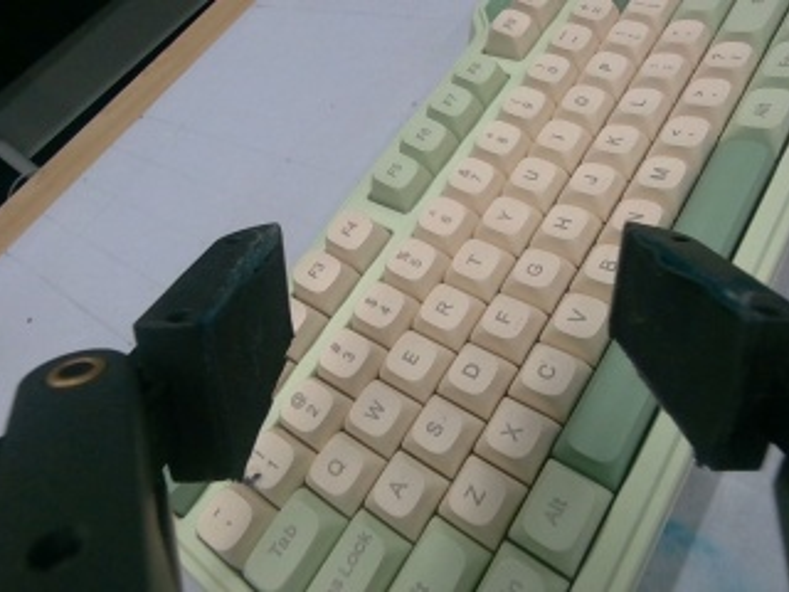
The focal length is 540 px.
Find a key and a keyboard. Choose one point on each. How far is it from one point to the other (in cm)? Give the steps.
Key: at (484, 499), depth ≈ 13.4 cm
Keyboard: at (469, 462), depth ≈ 14.3 cm
Difference across the image ≈ 0.7 cm
Depth difference = 14.3 - 13.4 = 0.9 cm
Total distance = sqrt(difference across the image^2 + depth difference^2) = sqrt(0.7^2 + 0.9^2) = 1.1 cm
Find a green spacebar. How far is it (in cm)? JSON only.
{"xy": [607, 425], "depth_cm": 13.6}
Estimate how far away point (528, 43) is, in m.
0.220
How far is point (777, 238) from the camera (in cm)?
15.6
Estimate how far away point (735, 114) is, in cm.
17.4
